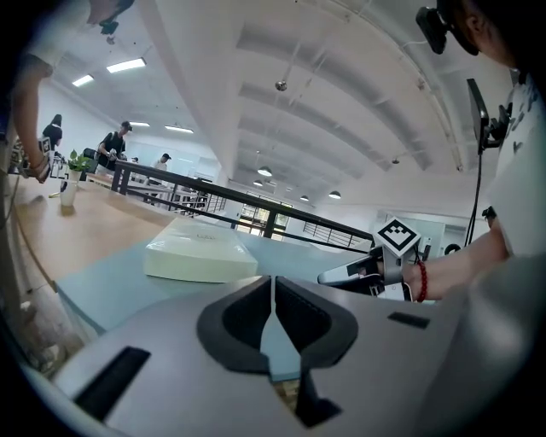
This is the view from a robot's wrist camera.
Is the point at x=189, y=270 farther from the camera than the point at x=288, y=123, or is it the other way around?
The point at x=288, y=123
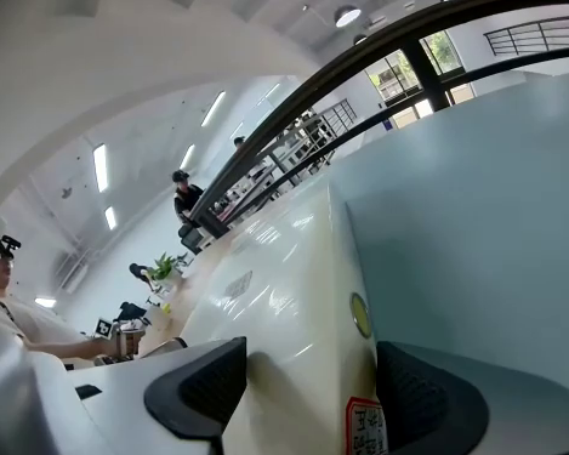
Is the point at x=198, y=277 farther from the camera than the point at x=472, y=215, or is it the other way around?
The point at x=198, y=277
